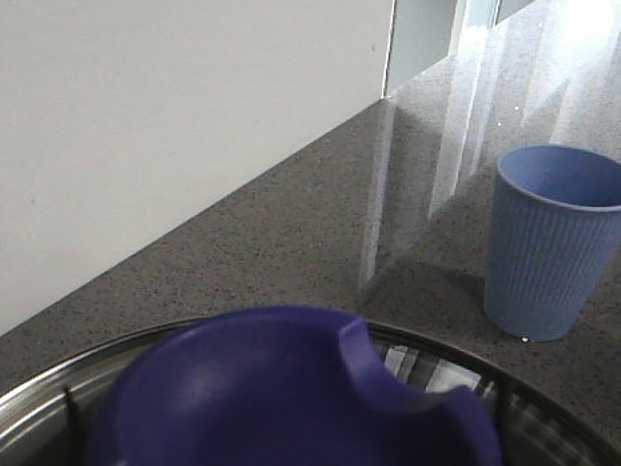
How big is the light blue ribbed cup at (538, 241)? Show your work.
Physical size ~ 11.9 cm
Edge pixels: (496, 322), (586, 151)
Size in pixels = sqrt((586 - 496)**2 + (322 - 151)**2) = 193 px
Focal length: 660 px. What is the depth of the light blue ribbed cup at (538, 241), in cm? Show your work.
Distance from the camera = focal length * physical size / size in pixels = 660 * 11.9 / 193 = 40.7 cm
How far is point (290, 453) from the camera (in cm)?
10.9
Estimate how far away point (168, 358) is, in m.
0.11
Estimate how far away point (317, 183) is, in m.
0.57
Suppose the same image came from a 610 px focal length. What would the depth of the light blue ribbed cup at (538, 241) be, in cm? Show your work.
Distance from the camera = focal length * physical size / size in pixels = 610 * 11.9 / 193 = 37.6 cm
